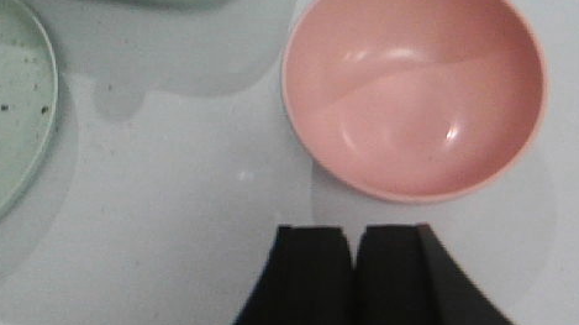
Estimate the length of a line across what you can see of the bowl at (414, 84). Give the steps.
Physical span ≈ 13.9 cm
Opposite edges: (282, 82), (545, 82)
Span in pixels = 545 − 282 = 263 px
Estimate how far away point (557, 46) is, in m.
0.387
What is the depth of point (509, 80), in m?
0.350
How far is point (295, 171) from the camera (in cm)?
35.4
